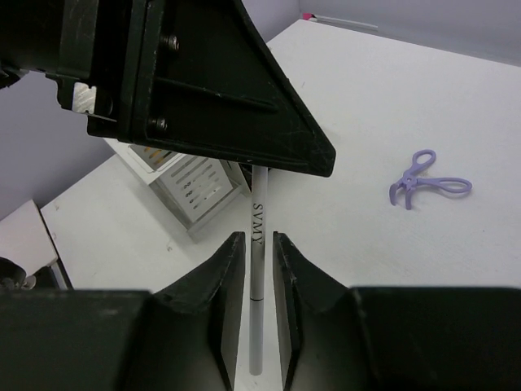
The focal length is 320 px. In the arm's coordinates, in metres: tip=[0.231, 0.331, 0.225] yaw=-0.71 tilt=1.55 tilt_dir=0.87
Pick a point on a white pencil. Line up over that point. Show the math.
White pencil: at (256, 220)
Going straight down, the gripper lands at: (257, 239)
Error right in the picture ≈ 0.001 m
Error up in the picture ≈ 0.008 m
Picture right, in the arm's axes = (cos(yaw), sin(yaw)) = (cos(-0.71), sin(-0.71)) = (0.758, -0.652)
Picture up, in the arm's axes = (-sin(yaw), cos(yaw)) = (0.652, 0.758)
Move = error right × picture right + error up × picture up = 0.001 × (0.758, -0.652) + 0.008 × (0.652, 0.758) = (0.006, 0.005) m
Goal = tip + move = (0.231, 0.331) + (0.006, 0.005) = (0.237, 0.336) m
Distance to move = √(0.006² + 0.005²) = 0.008 m
Lined up before the move (within 0.02 m)? 0.008 < 0.02, so yes
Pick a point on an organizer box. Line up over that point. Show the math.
Organizer box: at (195, 183)
Going straight down, the gripper lands at: (257, 239)
Error right in the picture ≈ -0.122 m
Error up in the picture ≈ 0.184 m
Picture right, in the arm's axes = (cos(yaw), sin(yaw)) = (cos(-0.71), sin(-0.71)) = (0.758, -0.652)
Picture up, in the arm's axes = (-sin(yaw), cos(yaw)) = (0.652, 0.758)
Move = error right × picture right + error up × picture up = -0.122 × (0.758, -0.652) + 0.184 × (0.652, 0.758) = (0.027, 0.219) m
Goal = tip + move = (0.231, 0.331) + (0.027, 0.219) = (0.258, 0.550) m
Distance to move = √(0.027² + 0.219²) = 0.221 m
Lined up before the move (within 0.02 m)? 0.221 ≥ 0.02, so no
